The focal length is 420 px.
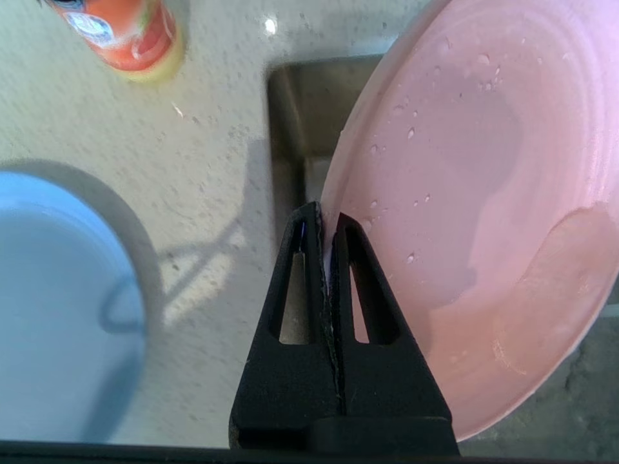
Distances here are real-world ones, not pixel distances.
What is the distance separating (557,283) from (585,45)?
105 mm

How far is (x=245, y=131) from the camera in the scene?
10.95 inches

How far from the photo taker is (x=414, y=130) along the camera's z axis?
6.24 inches

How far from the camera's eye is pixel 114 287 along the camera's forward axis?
247 mm

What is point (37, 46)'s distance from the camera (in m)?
0.29

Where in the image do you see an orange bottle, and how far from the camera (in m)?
[127,33], 0.233 m

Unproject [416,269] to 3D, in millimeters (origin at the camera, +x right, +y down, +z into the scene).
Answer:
(44, 15, 175)

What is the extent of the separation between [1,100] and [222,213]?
7.04 inches

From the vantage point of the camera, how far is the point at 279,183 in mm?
282

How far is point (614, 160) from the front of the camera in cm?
20.1

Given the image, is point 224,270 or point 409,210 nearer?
point 409,210

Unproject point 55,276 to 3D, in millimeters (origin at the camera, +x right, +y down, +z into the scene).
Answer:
(-159, 28, 251)

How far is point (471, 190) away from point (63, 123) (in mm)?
261

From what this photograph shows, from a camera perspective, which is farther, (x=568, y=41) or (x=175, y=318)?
(x=175, y=318)

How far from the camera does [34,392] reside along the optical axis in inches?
9.58

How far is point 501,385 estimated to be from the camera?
19.6 centimetres

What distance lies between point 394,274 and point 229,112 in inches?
6.87
